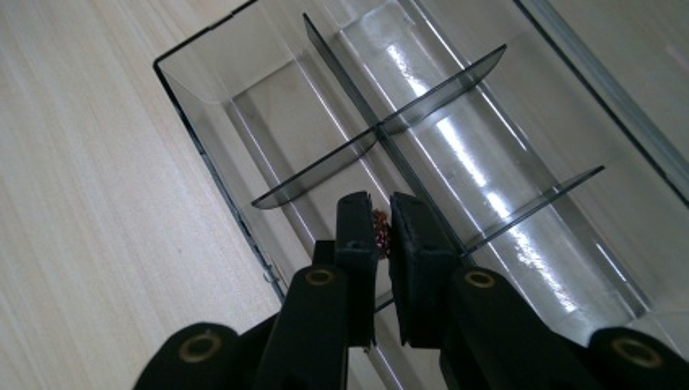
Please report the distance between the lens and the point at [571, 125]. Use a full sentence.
The point at [571, 125] appears at a camera distance of 6.1 inches.
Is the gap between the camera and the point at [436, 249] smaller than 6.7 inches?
yes
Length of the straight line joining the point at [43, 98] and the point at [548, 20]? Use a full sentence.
The point at [548, 20] lies at a distance from the point at [43, 98] of about 10.3 inches.
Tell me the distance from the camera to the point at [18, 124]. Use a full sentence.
The range from the camera to the point at [18, 124] is 7.4 inches.
